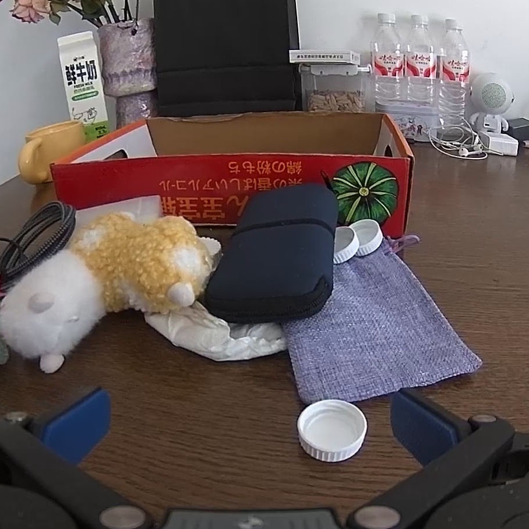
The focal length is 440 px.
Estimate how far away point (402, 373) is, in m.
0.21
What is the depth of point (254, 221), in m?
0.29
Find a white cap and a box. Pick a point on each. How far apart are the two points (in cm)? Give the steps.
White cap: at (330, 426), depth ≈ 18.5 cm
Box: at (204, 166), depth ≈ 34.4 cm
Offset across the image ≈ 17.8 cm
Depth offset = 34.4 - 18.5 = 15.9 cm
Total distance = √(offset across the image² + depth offset²) = √(17.8² + 15.9²) = 23.9 cm
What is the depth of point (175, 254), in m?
0.23
